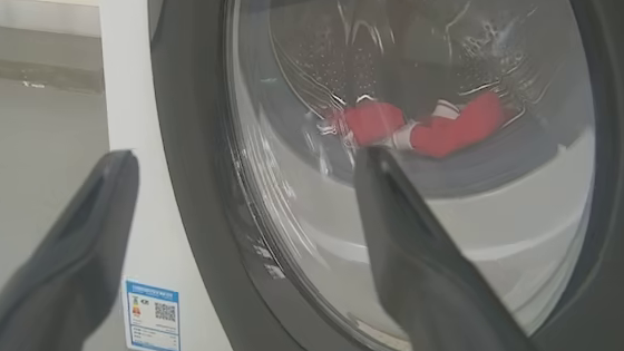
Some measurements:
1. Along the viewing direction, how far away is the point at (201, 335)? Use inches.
26.8 inches
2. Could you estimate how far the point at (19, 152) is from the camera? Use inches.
45.5 inches
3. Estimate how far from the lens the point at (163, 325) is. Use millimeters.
681 millimeters
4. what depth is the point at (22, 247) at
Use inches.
35.2 inches
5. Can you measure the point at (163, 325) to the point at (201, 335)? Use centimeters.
4.9 centimeters
